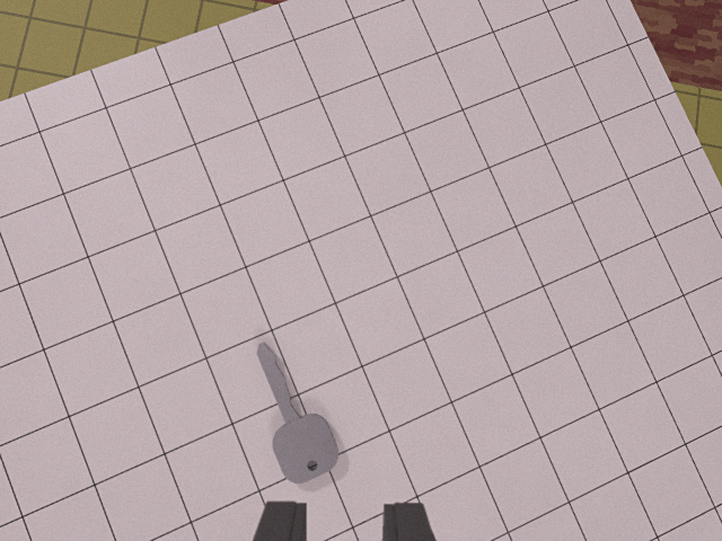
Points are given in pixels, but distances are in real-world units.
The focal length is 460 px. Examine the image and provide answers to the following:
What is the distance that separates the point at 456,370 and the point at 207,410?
4.03 inches

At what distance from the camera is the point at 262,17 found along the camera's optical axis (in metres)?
0.202

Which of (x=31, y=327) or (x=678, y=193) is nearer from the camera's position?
(x=31, y=327)

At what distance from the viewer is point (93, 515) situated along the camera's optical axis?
178mm

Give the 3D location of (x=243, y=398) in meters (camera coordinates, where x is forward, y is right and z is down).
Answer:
(0.186, -0.047, 0.051)

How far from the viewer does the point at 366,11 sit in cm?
20.6

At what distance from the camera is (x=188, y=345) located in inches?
7.35

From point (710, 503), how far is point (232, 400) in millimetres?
203

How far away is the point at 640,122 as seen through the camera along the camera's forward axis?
0.209m

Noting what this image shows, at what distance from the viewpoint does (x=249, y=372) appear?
7.37 inches

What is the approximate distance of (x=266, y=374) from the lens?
0.605ft

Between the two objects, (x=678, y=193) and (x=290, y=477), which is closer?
(x=290, y=477)

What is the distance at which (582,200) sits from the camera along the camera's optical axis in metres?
0.204

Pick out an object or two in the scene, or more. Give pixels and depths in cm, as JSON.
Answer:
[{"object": "key", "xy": [297, 429], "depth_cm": 18.3}]

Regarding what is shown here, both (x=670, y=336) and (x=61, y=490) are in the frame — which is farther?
(x=670, y=336)

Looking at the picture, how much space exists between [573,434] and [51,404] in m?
0.211

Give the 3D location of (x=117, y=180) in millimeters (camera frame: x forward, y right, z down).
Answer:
(191, -100, -37)

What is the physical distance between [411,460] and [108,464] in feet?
0.390
